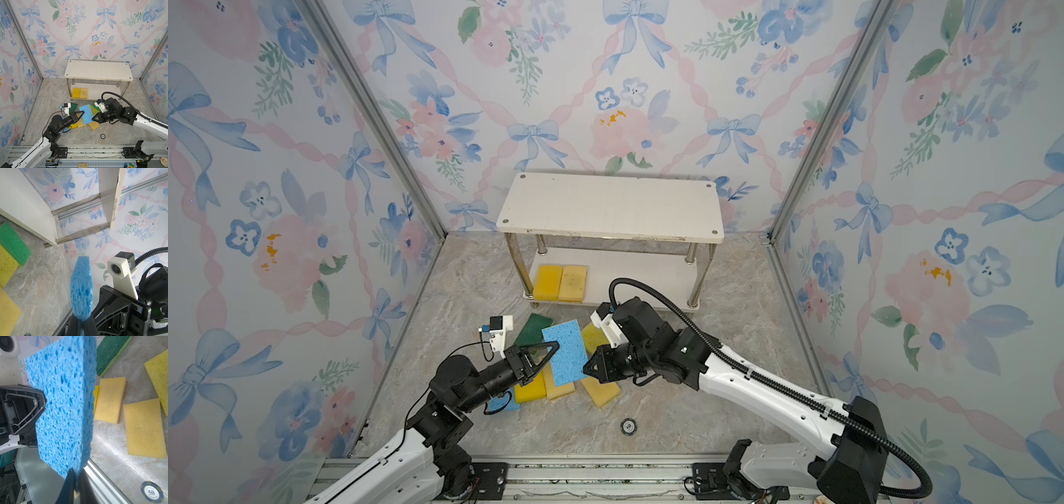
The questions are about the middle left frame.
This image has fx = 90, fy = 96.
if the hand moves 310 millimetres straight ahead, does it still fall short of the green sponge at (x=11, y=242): No
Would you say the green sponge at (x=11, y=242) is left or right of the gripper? Left
